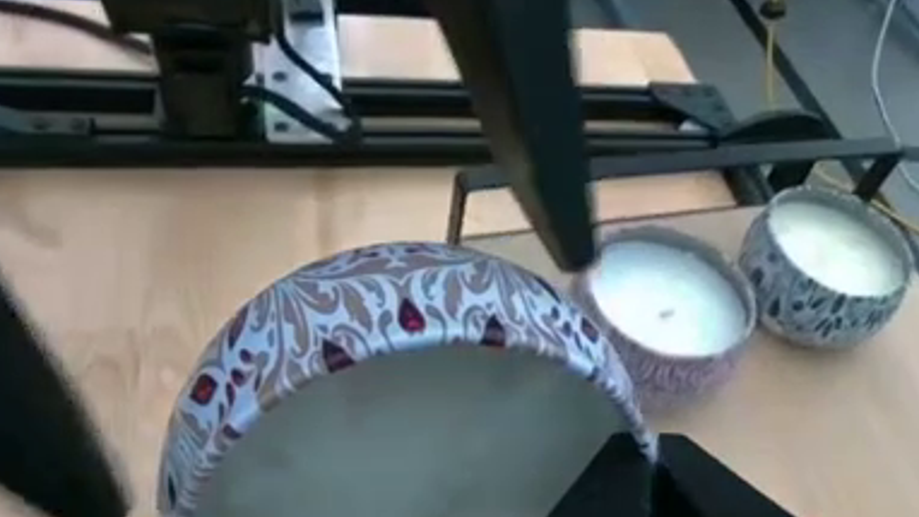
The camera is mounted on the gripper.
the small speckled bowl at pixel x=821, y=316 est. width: 5.7 cm
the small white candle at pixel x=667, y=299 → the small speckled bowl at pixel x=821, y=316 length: 6.1 cm
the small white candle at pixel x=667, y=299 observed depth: 25.3 cm
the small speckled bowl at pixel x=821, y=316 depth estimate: 27.4 cm
